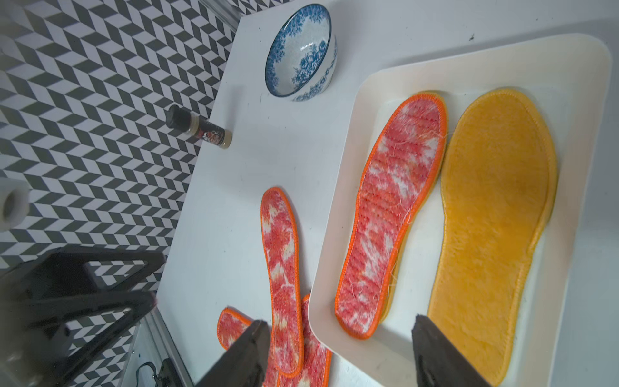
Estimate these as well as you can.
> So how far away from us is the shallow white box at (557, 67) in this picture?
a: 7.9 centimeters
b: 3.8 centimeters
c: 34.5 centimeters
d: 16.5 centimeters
d
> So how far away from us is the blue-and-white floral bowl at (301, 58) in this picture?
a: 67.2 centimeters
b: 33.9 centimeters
b
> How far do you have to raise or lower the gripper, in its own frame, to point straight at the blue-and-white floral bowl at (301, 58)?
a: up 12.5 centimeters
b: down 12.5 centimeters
a
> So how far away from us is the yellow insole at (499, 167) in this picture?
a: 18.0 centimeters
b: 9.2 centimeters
a
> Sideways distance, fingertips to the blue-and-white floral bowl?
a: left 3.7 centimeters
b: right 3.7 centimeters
a
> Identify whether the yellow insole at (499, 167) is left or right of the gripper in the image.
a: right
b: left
a
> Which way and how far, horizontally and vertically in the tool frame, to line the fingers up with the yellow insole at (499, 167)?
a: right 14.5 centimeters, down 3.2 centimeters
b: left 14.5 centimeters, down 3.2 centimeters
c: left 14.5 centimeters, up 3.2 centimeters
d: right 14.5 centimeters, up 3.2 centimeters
d
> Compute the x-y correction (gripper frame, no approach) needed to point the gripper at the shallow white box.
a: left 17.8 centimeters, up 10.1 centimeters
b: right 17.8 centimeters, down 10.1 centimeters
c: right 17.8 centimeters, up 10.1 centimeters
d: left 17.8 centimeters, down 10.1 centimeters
c
